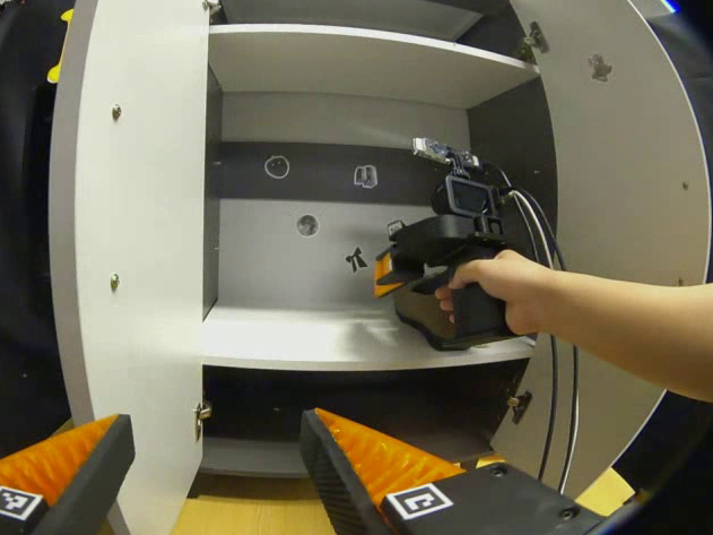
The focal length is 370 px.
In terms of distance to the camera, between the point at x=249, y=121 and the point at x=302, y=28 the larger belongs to the point at x=249, y=121.
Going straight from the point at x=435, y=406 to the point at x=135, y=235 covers 641 mm.
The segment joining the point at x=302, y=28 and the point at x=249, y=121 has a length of 278 mm.
